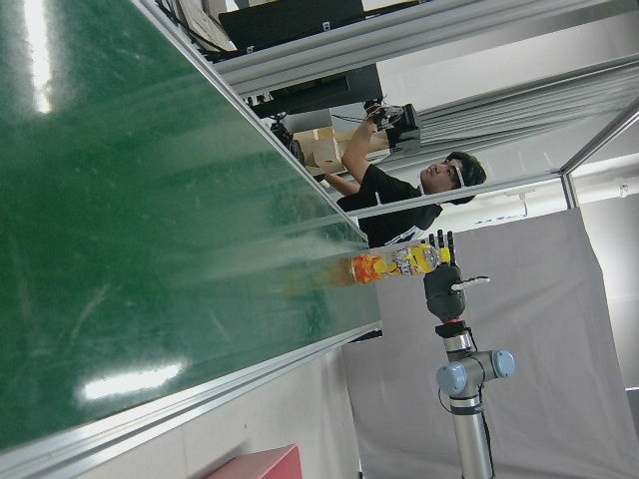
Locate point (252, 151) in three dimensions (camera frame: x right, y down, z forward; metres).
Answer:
(-0.076, -0.097, 0.507)

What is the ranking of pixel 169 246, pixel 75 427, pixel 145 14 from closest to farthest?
pixel 75 427 < pixel 169 246 < pixel 145 14

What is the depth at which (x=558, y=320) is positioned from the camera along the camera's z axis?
1639 millimetres

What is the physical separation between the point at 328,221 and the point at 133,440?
734mm

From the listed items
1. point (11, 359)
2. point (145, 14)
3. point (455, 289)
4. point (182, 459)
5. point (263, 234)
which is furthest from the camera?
point (455, 289)

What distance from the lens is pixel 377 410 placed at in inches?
68.02

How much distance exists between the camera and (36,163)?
0.641 feet

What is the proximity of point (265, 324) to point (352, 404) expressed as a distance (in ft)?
4.718

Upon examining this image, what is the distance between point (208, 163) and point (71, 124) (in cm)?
16.0

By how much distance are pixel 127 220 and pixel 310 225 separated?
1.677ft

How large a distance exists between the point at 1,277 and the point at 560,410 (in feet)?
5.872

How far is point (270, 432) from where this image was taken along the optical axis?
93.4 centimetres

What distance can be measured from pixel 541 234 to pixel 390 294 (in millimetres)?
602

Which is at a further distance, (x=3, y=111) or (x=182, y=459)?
(x=182, y=459)

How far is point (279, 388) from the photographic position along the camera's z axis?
1034 millimetres

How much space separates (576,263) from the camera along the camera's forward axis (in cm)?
166.2

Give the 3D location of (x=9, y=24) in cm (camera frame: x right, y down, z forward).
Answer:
(-13.5, -9.3, 19.8)

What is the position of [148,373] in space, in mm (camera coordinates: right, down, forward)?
(-92, 71, 244)

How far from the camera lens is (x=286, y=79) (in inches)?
27.54

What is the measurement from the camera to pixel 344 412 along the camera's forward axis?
163.1cm

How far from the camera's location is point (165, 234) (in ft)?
0.950

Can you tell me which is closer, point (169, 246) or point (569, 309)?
point (169, 246)

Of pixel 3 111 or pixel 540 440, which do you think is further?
pixel 540 440
